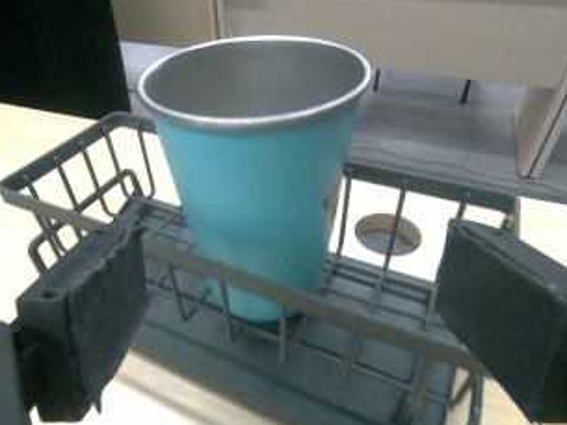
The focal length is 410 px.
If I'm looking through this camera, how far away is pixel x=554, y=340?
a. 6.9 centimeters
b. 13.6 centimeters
a
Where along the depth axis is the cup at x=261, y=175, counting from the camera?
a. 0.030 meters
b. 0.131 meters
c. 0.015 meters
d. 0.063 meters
b
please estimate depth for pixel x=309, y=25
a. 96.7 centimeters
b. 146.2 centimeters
b
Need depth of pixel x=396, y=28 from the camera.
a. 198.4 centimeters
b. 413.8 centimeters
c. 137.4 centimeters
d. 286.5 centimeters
c
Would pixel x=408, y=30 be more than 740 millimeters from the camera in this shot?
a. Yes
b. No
a
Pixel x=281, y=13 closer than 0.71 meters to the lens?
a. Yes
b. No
b
